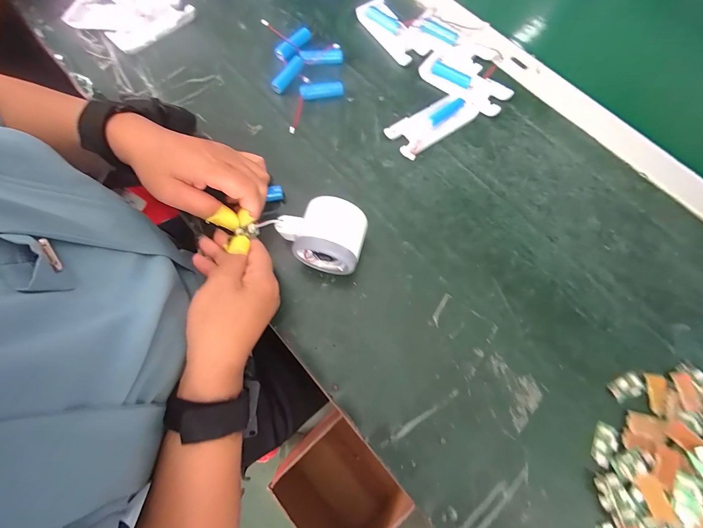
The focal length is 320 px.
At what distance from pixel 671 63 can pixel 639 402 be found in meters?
0.673

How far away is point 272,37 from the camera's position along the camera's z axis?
409mm

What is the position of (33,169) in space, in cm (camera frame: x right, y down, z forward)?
(-23.1, -6.8, 23.3)

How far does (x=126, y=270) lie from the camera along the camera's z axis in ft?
0.843

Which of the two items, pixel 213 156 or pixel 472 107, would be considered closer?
pixel 213 156

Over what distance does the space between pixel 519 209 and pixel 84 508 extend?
40.8 centimetres

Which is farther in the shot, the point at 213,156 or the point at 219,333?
the point at 213,156

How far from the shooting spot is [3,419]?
0.150m

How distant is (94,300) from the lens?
223mm

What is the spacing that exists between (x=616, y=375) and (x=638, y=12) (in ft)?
2.173

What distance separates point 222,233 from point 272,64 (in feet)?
0.777

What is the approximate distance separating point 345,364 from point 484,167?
26.1 cm

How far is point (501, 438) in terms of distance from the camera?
0.903ft

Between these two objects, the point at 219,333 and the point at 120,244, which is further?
the point at 120,244

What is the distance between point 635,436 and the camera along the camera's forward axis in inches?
10.71

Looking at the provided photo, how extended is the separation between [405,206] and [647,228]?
0.253 m

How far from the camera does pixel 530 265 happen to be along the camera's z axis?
32.4 cm

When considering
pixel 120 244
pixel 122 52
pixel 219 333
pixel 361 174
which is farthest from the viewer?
pixel 122 52

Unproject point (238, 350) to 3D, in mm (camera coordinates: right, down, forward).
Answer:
(-84, 64, 237)

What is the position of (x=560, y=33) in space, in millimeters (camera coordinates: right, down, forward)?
(453, -499, 694)

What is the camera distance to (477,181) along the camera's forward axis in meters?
0.353

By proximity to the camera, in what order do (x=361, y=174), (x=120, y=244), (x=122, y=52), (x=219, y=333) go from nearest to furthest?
(x=219, y=333)
(x=120, y=244)
(x=361, y=174)
(x=122, y=52)

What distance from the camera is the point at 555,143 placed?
365 millimetres
